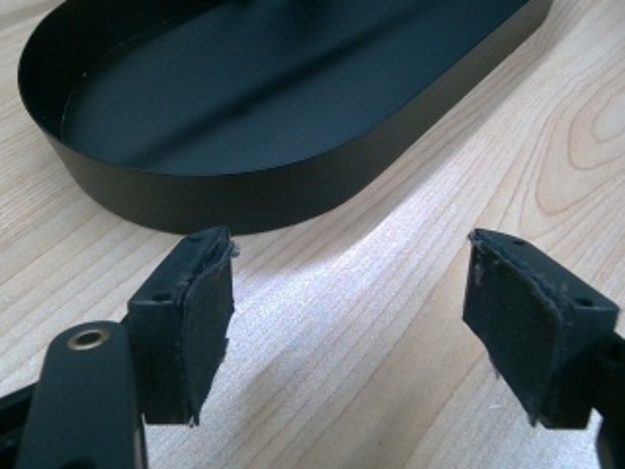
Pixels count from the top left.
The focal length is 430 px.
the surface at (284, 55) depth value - 21 cm.
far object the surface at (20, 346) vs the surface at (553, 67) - The surface at (553, 67).
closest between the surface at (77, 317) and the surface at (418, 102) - The surface at (77, 317).
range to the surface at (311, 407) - 11 cm.
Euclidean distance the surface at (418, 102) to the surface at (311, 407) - 11 cm.
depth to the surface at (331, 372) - 12 cm.
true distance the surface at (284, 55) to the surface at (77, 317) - 15 cm.
